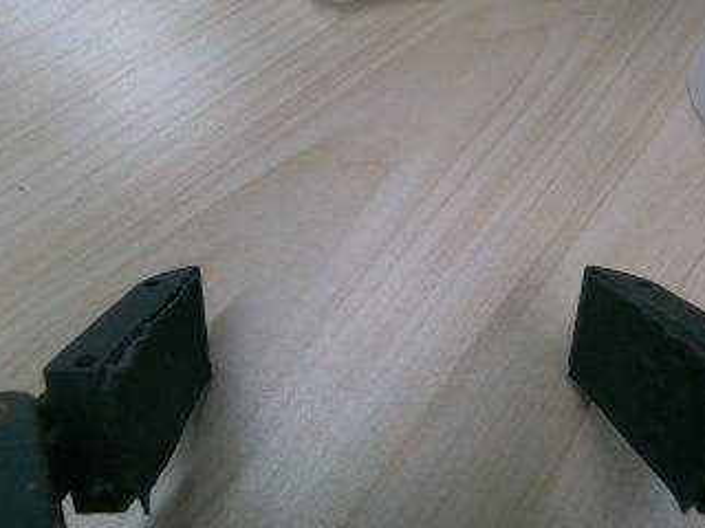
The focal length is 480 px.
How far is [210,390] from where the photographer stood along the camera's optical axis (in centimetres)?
10.2

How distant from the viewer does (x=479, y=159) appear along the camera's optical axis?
13.3 cm

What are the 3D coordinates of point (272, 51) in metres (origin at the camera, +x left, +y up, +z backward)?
(0.026, 0.069, -0.154)

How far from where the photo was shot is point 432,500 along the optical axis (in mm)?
92

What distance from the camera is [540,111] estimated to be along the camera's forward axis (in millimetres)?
143

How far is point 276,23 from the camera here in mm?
161

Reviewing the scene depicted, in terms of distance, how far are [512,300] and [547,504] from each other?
43 millimetres

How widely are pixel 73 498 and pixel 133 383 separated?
1.6 cm

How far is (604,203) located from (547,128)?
0.093 feet

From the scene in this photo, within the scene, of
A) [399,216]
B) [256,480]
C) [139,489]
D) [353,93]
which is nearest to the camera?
[139,489]

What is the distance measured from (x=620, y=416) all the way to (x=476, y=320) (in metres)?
0.037

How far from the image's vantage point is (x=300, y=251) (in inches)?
4.66

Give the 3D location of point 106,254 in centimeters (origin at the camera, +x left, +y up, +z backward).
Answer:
(6.1, 0.2, -11.7)

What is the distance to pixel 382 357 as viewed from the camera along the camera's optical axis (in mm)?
106

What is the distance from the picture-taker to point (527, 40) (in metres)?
0.158

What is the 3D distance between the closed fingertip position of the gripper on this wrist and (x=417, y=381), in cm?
2.2

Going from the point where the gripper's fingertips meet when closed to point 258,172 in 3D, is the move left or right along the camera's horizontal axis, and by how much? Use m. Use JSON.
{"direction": "left", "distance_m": 0.033}

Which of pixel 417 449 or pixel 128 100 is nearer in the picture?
pixel 417 449

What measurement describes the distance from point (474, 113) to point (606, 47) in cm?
5.6

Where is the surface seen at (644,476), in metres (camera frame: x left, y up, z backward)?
(-0.058, -0.042, -0.095)

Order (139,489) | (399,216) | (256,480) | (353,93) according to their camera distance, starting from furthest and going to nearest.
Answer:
1. (353,93)
2. (399,216)
3. (256,480)
4. (139,489)

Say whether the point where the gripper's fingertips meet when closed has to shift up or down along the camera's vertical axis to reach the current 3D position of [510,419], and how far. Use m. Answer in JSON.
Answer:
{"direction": "down", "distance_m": 0.025}

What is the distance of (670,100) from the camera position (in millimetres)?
146

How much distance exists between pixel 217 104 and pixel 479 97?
0.079 m

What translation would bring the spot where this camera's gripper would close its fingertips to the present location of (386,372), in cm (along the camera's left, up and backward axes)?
(0.0, -1.6, 0.9)

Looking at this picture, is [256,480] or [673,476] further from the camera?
[256,480]
